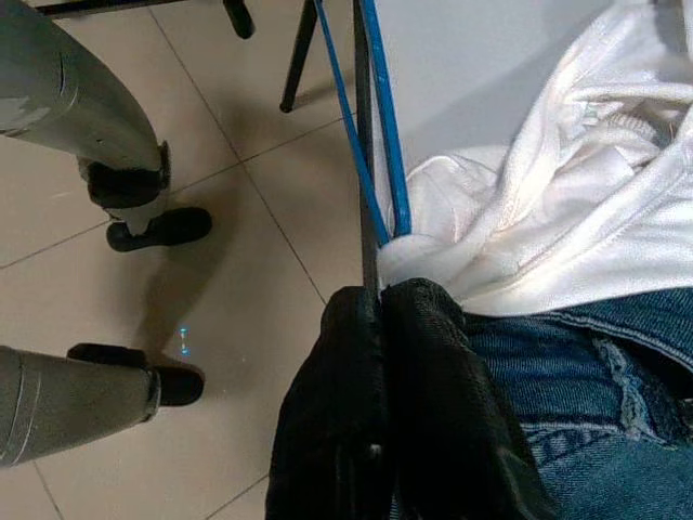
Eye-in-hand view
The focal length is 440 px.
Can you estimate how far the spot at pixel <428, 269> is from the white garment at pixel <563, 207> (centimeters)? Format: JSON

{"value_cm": 6}

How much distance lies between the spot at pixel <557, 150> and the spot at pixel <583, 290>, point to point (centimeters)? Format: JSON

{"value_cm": 7}

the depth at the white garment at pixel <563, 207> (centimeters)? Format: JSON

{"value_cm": 14}

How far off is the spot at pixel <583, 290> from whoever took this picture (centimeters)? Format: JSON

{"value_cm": 12}

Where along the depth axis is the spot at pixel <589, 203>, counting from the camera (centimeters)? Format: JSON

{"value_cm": 14}

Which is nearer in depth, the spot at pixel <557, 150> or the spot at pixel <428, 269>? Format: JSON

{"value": "spot at pixel <428, 269>"}

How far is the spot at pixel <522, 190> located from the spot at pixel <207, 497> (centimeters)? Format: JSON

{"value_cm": 79}

